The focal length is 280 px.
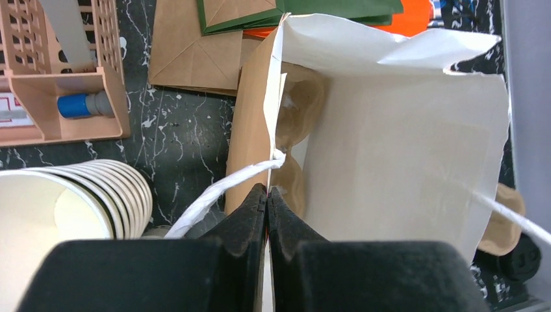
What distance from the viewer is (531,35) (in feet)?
1.739

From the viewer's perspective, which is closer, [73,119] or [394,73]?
[394,73]

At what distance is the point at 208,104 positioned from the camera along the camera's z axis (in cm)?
40.0

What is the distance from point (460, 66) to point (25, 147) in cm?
68.9

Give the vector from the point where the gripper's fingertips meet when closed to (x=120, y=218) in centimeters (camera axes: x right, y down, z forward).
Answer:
(-9.5, 2.1, 3.2)

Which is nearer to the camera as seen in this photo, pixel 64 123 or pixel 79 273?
pixel 79 273

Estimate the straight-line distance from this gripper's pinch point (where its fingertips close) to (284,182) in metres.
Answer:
0.232

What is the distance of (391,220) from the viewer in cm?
23.5

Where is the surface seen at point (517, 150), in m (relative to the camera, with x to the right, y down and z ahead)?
(0.504, -0.017, 0.565)

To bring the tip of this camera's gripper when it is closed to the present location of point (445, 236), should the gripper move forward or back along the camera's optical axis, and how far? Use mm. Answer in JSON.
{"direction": "forward", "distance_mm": 38}

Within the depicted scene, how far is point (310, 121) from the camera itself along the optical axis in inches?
14.76

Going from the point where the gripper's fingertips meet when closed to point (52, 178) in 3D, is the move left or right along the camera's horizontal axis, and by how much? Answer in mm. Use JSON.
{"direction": "left", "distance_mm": 111}

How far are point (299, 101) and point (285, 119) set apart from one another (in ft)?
0.101

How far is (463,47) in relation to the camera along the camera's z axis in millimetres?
161

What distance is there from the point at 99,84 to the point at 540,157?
757mm

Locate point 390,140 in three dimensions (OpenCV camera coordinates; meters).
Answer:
(0.104, -0.016, 0.241)

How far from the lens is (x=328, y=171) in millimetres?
334

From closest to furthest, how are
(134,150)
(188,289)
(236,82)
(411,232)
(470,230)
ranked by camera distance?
(188,289), (470,230), (411,232), (236,82), (134,150)

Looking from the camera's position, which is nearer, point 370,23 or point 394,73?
point 394,73

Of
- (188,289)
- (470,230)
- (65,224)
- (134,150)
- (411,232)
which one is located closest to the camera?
(188,289)

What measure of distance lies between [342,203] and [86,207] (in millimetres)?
246

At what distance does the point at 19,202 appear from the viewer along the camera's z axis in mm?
190

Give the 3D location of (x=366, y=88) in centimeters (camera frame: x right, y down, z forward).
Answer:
(9.4, -6.8, 27.4)

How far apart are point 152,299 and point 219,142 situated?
0.383 m

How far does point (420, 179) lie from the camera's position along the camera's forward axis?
0.211 meters

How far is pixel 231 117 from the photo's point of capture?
408 millimetres

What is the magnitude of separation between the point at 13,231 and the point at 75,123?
0.199 metres
